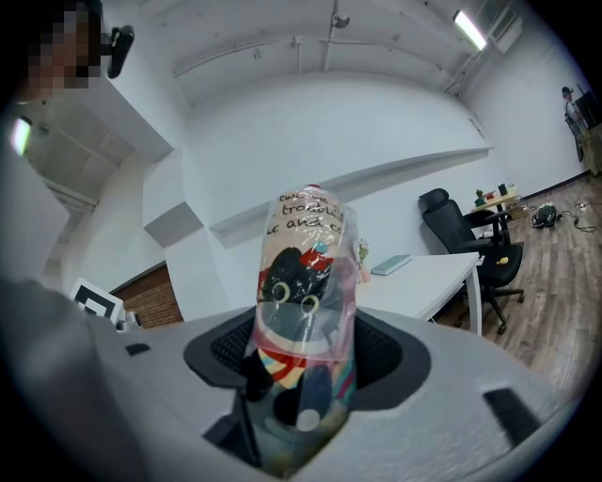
Tell me the distance from the camera to the umbrella at [303, 319]. Tell me briefly.
Somewhere near 75 millimetres.
Order the point at [414, 195] and the point at [231, 337] by distance to the camera: which is closest? Tell me briefly.
The point at [231, 337] is nearer the lens.
At what distance from the camera does the point at [402, 228] appear? Tell me briefly.
The camera is 1058 millimetres from the point at [402, 228].
How far is the point at [382, 160] away from the umbrella at [303, 319]? Tell me briefly.
About 1314 millimetres.
What's nearer the camera in this picture, the point at [273, 286] or the point at [227, 168]? Tell me briefly.
It's the point at [273, 286].
From where this photo was taken, how far away is the point at [364, 124]? Tell me briefly.
Roughly 1056 millimetres from the viewpoint.
